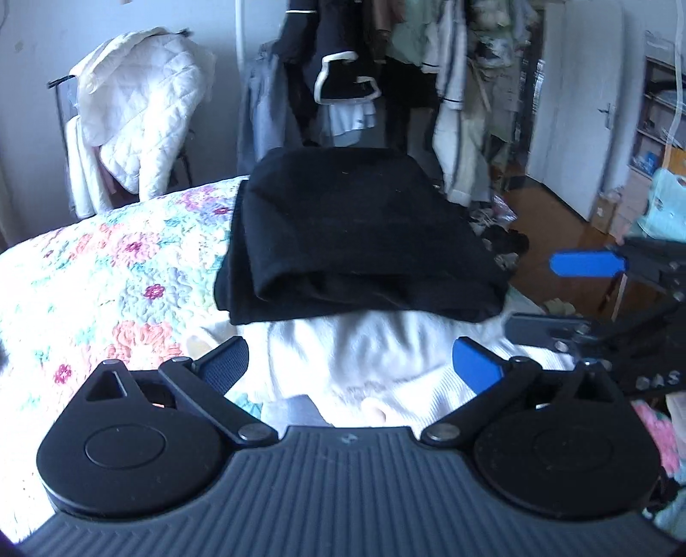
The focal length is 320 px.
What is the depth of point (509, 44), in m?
1.24
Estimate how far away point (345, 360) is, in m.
0.27
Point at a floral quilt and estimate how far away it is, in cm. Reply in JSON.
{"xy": [120, 283], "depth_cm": 55.3}
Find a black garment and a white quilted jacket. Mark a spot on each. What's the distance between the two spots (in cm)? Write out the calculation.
Black garment: at (334, 231), depth: about 26.7 cm
White quilted jacket: at (144, 84), depth: about 79.5 cm
Gap in the image plane: about 90.0 cm
Depth gap = 79.5 - 26.7 = 52.8 cm
Straight-line distance = sqrt(gap in the image plane^2 + depth gap^2) = sqrt(90.0^2 + 52.8^2) = 104.3 cm
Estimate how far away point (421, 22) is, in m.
1.03
